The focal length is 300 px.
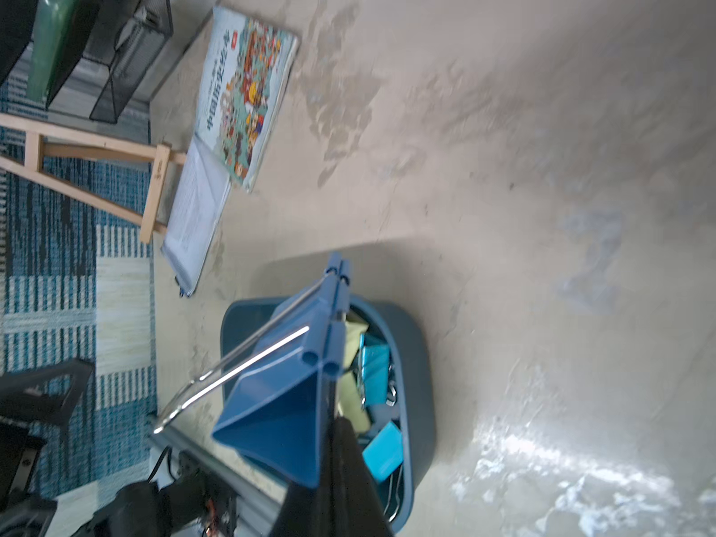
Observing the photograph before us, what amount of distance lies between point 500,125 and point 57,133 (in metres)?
0.654

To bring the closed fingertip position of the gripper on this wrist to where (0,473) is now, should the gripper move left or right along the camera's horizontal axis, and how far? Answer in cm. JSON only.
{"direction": "left", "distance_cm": 24.7}

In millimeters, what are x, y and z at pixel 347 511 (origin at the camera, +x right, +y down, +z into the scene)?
(-2, 46, 62)

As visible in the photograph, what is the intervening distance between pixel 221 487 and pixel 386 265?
44.1 centimetres

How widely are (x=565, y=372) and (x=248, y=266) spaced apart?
1.228ft

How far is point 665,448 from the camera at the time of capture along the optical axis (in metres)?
0.181

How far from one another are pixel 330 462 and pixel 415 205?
0.223 m

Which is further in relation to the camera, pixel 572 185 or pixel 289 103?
pixel 289 103

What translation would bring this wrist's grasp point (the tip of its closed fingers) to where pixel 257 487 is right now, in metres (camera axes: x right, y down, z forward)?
(-0.137, 0.243, 0.328)

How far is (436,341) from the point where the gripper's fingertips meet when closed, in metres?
0.177

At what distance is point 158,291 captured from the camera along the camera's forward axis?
0.665 m

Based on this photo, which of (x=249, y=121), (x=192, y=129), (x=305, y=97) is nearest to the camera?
(x=305, y=97)

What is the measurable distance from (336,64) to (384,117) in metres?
0.094

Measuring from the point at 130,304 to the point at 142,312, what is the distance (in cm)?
3.3

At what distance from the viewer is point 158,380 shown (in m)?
0.668

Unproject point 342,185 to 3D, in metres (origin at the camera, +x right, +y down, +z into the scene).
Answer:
(-0.019, -0.082, 0.320)

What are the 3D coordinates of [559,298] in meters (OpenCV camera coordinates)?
(0.128, 0.018, 0.208)

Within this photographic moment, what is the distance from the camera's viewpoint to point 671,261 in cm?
17.9

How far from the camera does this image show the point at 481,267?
23.6 centimetres

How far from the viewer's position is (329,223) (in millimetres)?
332

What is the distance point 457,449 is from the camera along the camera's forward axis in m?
0.247

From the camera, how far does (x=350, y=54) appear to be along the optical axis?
0.311m

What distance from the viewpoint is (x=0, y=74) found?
0.443m

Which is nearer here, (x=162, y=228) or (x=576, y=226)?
(x=576, y=226)

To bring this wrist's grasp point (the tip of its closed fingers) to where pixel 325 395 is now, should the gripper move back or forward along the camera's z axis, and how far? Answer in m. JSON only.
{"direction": "back", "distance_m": 0.018}

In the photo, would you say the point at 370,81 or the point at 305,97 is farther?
the point at 305,97

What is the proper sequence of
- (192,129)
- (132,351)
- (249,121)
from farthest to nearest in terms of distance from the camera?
(132,351)
(192,129)
(249,121)
